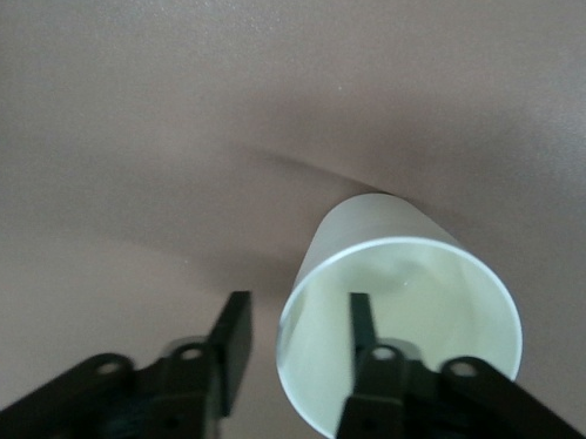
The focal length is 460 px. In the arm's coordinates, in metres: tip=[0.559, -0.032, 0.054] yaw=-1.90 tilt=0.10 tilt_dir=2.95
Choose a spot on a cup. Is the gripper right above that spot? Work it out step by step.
Cup: pixel (438, 303)
Where the gripper would land: (298, 334)
Gap right in the picture ≈ 0.060 m
Gap up in the picture ≈ -0.007 m (measured parallel to the ground, though from here the point appears above the landing spot)
Picture right, in the arm's axes = (cos(yaw), sin(yaw)) = (cos(-1.90), sin(-1.90)) = (-0.323, -0.946)
Picture up, in the arm's axes = (-sin(yaw), cos(yaw)) = (0.946, -0.323)
Move = gap right × picture right + gap up × picture up = 0.060 × (-0.323, -0.946) + (-0.007) × (0.946, -0.323) = (-0.026, -0.054) m
New position = tip + move = (0.559, -0.032) + (-0.026, -0.054) = (0.533, -0.086) m
Distance to move = √((-0.026)² + (-0.054)²) = 0.060 m
Lined up (within 0.02 m)? 0.060 ≥ 0.02, so no
